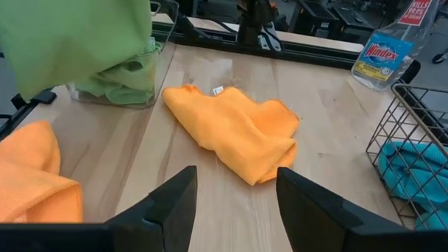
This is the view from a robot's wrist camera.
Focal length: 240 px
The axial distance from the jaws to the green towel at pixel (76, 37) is 191mm.
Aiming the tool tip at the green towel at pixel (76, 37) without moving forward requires 168mm to the left and 64mm up.
